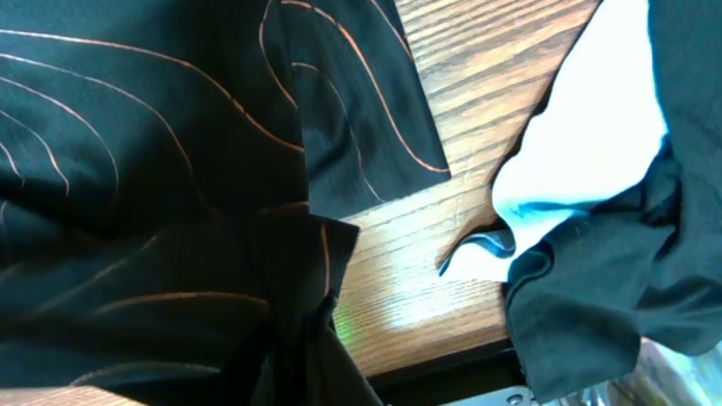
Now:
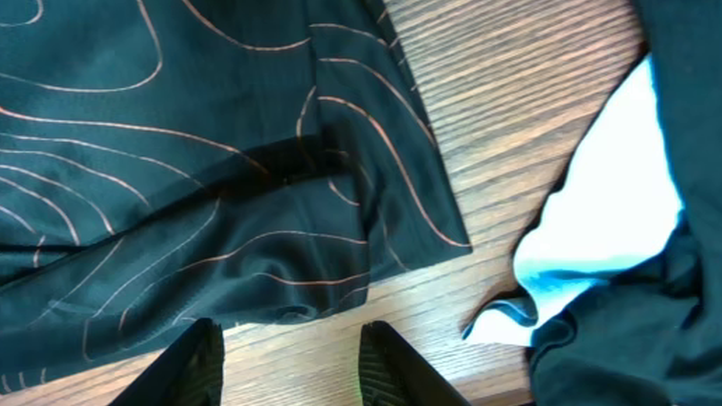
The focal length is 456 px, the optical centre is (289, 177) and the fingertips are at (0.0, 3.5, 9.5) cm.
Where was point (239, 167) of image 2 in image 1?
[197, 88]
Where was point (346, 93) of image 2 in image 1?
out of view
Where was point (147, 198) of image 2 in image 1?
[96, 127]
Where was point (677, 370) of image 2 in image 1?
[648, 301]
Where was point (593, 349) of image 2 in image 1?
[569, 281]
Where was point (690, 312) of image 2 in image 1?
[666, 241]
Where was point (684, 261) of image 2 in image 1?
[665, 187]
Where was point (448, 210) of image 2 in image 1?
[426, 133]
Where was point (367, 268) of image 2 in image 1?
[339, 197]
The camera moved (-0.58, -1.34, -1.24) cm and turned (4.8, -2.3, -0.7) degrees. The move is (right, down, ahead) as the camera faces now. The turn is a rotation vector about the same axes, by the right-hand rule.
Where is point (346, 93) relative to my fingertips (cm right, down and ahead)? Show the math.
In image 1: out of view, so can't triangulate
Depth ≈ 14.2 cm
Right of the camera = (x - centre x) × depth / focal length = (346 - 289) × 14.2 / 456 = 1.8 cm
Down from the camera = (y - centre y) × depth / focal length = (93 - 177) × 14.2 / 456 = -2.6 cm
From the fingertips = (right, down, depth) - fingertips = (1.8, -2.6, 14.2) - (0.0, 3.5, 9.5) = (1.8, -6.1, 4.7) cm
Between the fingers? no
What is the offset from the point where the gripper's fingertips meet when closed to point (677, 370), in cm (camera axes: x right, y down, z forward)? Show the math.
In image 1: (648, 301)
Lens distortion: small
Corrected for the turn = (648, 301) rotated by (-4.8, 2.3, 0.7) degrees = (688, 353)
Parallax in y = 353 - 370 = -17 px
Pixels from centre = 353 - 177 = 176 px
Depth = (focal length × move down - pixels from centre × move ahead) / parallax = (456 × (-1.34) - 176 × (-1.24)) / (-17) = (-611.04 - (-218.24)) / (-17) = -392.8 / (-17) = 23.1 cm
Right of the camera ≈ 19.9 cm
Down from the camera ≈ 9.9 cm
From the fingertips = (right, down, depth) - fingertips = (19.9, 9.9, 23.1) - (0.0, 3.5, 9.5) = (19.9, 6.4, 13.6) cm
Between the fingers? no
